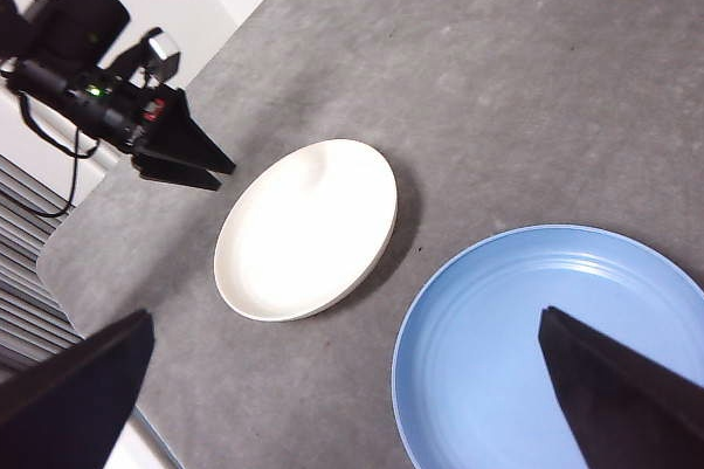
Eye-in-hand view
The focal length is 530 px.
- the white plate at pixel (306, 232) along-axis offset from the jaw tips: 35.9 centimetres
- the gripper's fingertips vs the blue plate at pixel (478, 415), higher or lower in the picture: Higher
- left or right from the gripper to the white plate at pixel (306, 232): Left
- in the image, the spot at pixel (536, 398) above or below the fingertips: Below
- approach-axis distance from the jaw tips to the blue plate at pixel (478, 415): 16.5 centimetres
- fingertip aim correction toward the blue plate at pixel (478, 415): 8.5 centimetres to the right and 18.4 centimetres down
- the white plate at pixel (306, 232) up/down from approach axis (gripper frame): 14.3 centimetres down
